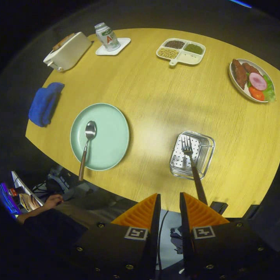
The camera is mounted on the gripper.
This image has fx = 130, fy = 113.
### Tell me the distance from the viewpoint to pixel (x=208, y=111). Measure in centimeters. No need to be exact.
Looks like 30 cm.

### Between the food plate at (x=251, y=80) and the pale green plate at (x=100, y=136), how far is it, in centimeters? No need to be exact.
Straight line: 51 cm.

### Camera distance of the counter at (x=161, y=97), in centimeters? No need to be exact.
Close to 34 cm.

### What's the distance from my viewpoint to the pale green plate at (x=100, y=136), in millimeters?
It's about 372 mm away.

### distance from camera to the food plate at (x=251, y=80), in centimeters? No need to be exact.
Roughly 24 cm from the viewpoint.

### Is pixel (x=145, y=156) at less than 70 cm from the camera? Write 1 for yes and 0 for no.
1

